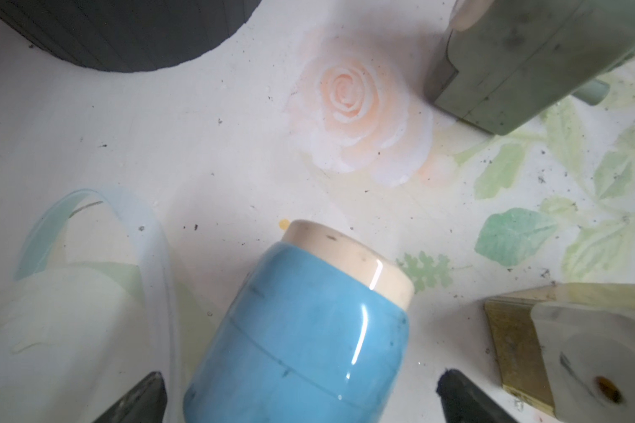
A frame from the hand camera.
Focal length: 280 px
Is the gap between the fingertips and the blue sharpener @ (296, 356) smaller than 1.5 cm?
no
